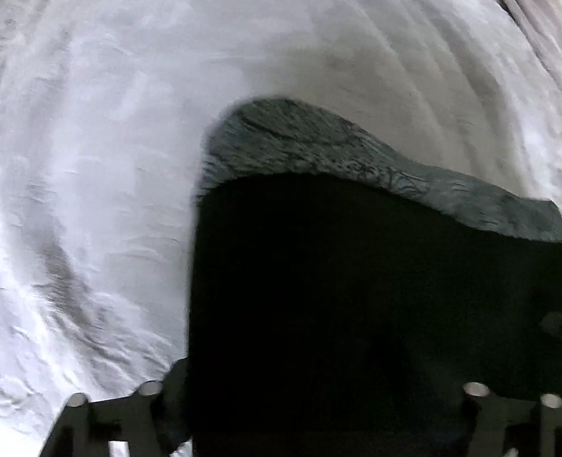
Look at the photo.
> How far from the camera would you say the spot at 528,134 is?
Depth: 253 millimeters.
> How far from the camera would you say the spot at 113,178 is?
Depth: 157 millimeters.
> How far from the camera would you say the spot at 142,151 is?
Depth: 163 millimeters.
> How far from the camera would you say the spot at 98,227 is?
Depth: 150 millimeters.
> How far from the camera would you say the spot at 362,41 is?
Depth: 209 millimeters.
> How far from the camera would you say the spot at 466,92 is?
Depth: 231 millimeters.
